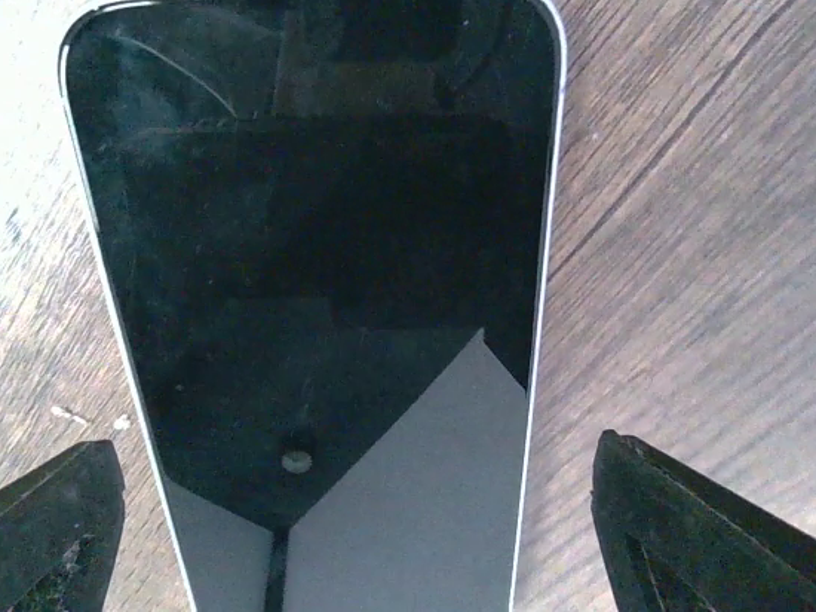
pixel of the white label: Not in the image
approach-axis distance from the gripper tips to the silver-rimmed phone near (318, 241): 1.2 cm
